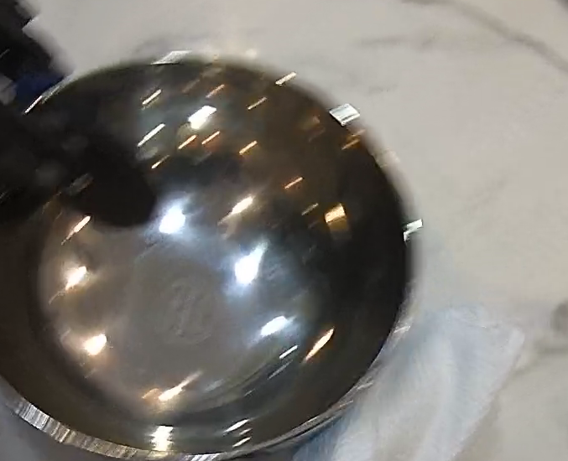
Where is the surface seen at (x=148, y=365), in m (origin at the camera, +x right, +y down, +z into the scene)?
(-0.039, 0.038, 0.175)

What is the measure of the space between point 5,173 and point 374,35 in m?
0.250

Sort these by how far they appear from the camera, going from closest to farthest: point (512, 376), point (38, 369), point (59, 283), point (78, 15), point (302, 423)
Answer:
point (302, 423), point (38, 369), point (59, 283), point (512, 376), point (78, 15)

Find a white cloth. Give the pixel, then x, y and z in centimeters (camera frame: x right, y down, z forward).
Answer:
[404,404], at (3.0, 4.3, 15.1)

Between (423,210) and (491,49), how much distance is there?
0.142 metres

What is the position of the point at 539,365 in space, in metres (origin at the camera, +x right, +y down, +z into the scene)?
(0.106, 0.053, 0.242)

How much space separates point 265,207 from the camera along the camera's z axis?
0.621 ft

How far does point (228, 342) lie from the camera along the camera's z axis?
0.180m

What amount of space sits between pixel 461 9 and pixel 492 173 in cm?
13.7

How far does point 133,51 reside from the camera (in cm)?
30.4

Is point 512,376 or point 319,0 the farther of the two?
point 319,0

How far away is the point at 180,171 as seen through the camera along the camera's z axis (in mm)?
193

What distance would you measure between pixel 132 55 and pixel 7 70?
0.126 metres

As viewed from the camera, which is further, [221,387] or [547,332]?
[547,332]

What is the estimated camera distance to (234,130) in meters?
0.190

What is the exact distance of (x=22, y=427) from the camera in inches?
7.79

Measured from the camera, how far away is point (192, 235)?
0.629 feet

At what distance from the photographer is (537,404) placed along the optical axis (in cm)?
23.2
